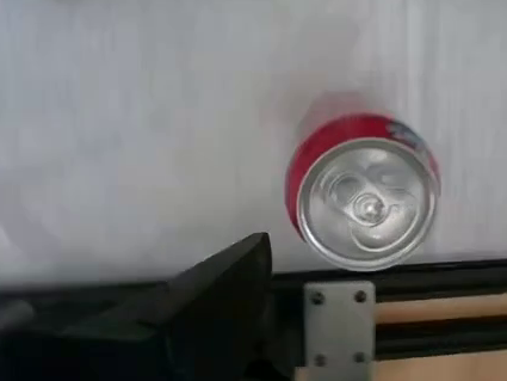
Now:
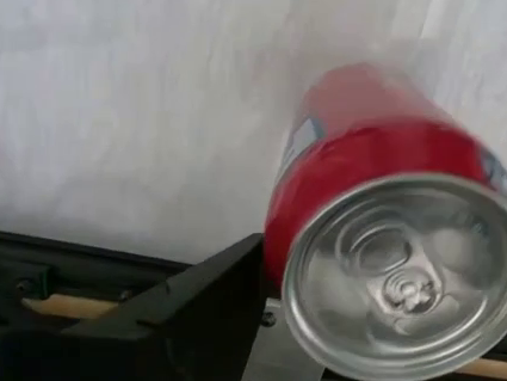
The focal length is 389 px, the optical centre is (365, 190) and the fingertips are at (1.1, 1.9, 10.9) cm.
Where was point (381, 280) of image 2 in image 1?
[351, 205]
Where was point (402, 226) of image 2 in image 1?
[353, 172]
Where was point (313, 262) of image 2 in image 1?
[312, 206]
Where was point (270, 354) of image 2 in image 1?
[328, 325]
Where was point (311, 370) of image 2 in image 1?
[365, 333]
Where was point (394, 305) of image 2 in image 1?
[363, 219]
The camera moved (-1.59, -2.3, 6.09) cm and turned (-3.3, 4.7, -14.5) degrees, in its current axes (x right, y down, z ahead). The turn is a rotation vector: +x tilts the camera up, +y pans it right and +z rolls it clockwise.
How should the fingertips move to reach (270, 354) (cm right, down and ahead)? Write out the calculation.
In image 1: (328, 325)
Lens distortion: small
Corrected for the turn = (328, 325) rotated by (3.3, -4.7, 14.5) degrees = (267, 285)
Parallax in y = 285 - 354 = -69 px
Pixels from centre = 285 - 190 = 95 px
Depth = (focal length * move down - pixels from centre * move ahead) / parallax = (389 * (-2.3) - 95 * 6.09) / (-69) = (-894.7 - 578.55) / (-69) = -1473.25 / (-69) = 21.4 cm
Right of the camera = (x - centre x) * depth / focal length = (270 - 365) * 21.4 / 389 = -5.2 cm
Down from the camera = (y - centre y) * depth / focal length = (354 - 190) * 21.4 / 389 = 9.0 cm
Offset = (right, down, depth) - fingertips = (-5.2, 9.0, 21.4) - (1.1, 1.9, 10.9) = (-6.3, 7.1, 10.5) cm
If I closed now, would that point be between the fingertips? no
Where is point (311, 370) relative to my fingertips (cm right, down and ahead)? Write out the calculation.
In image 1: (365, 333)
Lens distortion: small
Corrected for the turn = (365, 333) rotated by (3.3, -4.7, 14.5) degrees = (301, 301)
Parallax in y = 301 - 370 = -69 px
Pixels from centre = 301 - 190 = 111 px
Depth = (focal length * move down - pixels from centre * move ahead) / parallax = (389 * (-2.3) - 111 * 6.09) / (-69) = (-894.7 - 675.99) / (-69) = -1570.69 / (-69) = 22.8 cm
Right of the camera = (x - centre x) * depth / focal length = (311 - 365) * 22.8 / 389 = -3.2 cm
Down from the camera = (y - centre y) * depth / focal length = (370 - 190) * 22.8 / 389 = 10.6 cm
Offset = (right, down, depth) - fingertips = (-3.2, 10.6, 22.8) - (1.1, 1.9, 10.9) = (-4.3, 8.7, 11.9) cm
If I closed now, would that point be between the fingertips? no
